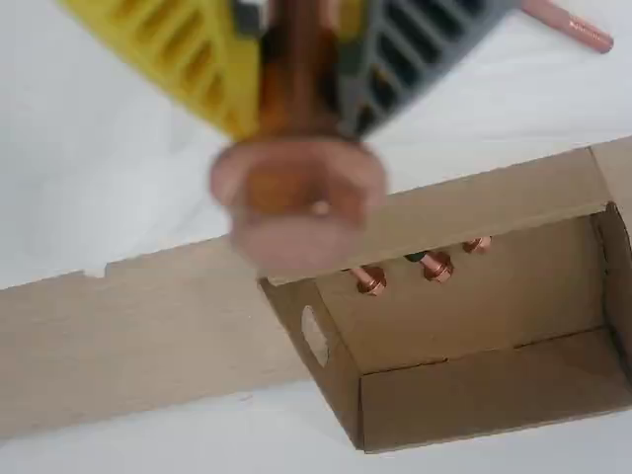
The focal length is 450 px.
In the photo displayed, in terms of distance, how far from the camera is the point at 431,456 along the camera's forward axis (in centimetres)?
36.7

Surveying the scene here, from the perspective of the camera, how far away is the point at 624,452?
34.8 cm

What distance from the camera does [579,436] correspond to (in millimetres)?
363

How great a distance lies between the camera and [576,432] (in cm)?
36.6

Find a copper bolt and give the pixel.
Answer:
(297, 193)

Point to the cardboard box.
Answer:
(474,396)

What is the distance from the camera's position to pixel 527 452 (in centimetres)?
35.9
